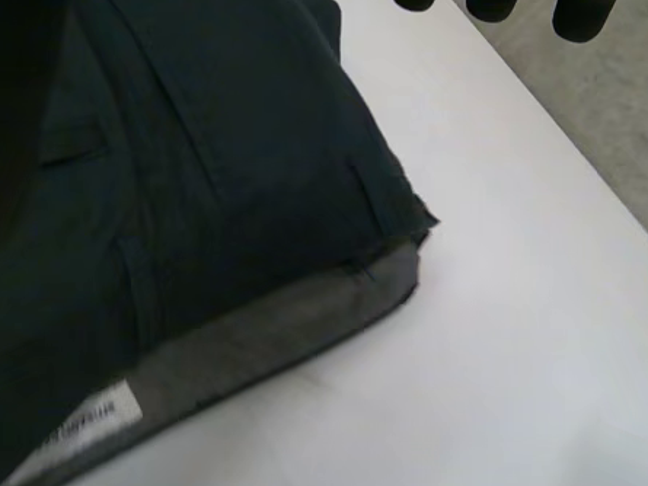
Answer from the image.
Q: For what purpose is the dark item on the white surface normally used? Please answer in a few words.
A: Clothing the lower body
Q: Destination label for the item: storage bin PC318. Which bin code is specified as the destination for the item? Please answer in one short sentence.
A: The specified bin code is PC318.
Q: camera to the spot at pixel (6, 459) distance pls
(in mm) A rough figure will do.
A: 225 mm
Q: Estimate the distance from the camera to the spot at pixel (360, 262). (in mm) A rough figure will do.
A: 363 mm
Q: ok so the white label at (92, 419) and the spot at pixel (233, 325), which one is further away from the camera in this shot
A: The spot at pixel (233, 325)
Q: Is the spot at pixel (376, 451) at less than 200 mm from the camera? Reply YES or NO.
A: NO
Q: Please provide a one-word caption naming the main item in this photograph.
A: Trousers
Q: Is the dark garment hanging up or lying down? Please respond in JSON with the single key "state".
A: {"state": "lying down"}
